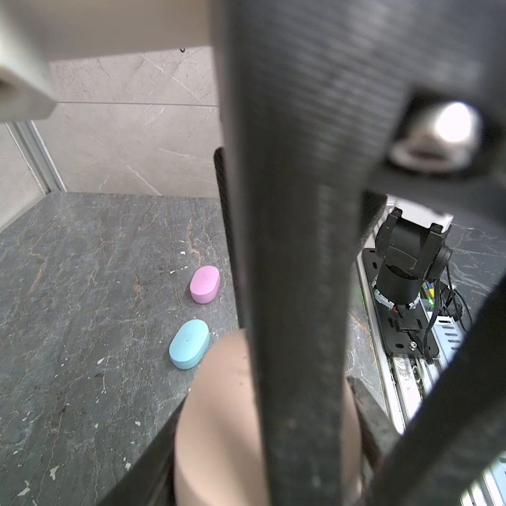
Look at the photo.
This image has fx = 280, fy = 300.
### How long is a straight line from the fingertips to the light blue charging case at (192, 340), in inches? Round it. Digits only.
12

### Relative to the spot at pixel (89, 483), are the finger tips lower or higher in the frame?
higher

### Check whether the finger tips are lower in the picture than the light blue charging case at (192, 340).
yes

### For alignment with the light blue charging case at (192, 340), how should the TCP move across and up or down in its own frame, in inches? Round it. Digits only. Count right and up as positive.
(-4, -7)

